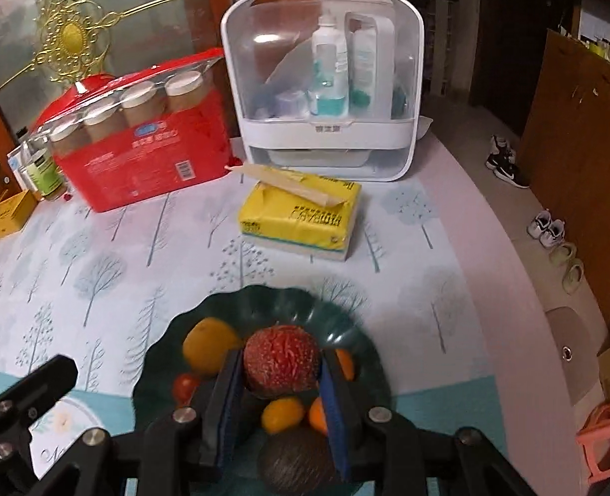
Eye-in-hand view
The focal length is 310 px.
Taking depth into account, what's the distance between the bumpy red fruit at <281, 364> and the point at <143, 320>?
288 mm
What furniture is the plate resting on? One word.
Table
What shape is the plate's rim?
The plate is round with a wavy, scalloped rim.
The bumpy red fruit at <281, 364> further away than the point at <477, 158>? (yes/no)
No
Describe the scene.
A black gripper is positioned around a bumpy red fruit above a dark green plate holding other fruit. Behind the plate are a yellow pack, a red package with brown-filled containers, and a white case with a clear cover. Several pairs of shoes are on the floor to the right.
